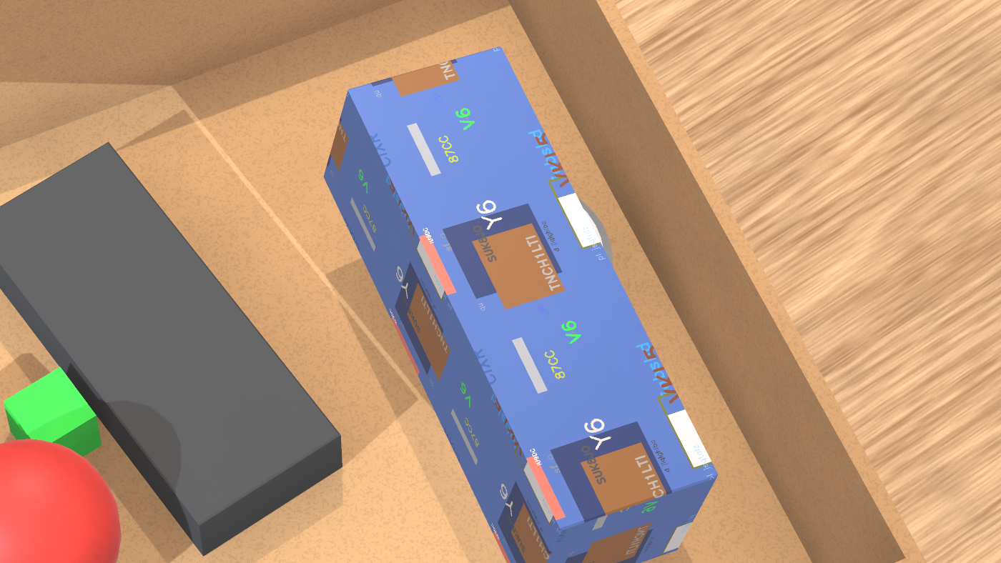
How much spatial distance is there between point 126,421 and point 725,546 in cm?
25.9

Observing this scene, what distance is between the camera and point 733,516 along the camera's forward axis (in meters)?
1.509

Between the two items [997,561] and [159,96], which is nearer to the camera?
[997,561]

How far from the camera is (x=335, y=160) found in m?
1.507

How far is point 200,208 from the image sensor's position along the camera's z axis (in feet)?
5.180

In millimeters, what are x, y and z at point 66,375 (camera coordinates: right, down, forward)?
(-188, 41, 1535)

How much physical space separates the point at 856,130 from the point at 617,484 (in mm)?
280

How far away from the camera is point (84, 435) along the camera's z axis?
1.503m

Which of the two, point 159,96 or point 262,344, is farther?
point 159,96

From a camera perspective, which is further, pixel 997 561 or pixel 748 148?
pixel 748 148

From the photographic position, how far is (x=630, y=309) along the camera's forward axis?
144.2 cm

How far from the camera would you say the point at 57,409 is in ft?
4.912

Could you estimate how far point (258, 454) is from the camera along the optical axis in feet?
4.869

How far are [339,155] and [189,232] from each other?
10.5 cm

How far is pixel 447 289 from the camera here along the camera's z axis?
1430 mm

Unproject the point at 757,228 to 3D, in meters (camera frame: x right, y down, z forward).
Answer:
(0.115, -0.023, 1.582)

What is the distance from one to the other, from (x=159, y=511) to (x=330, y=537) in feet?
0.242
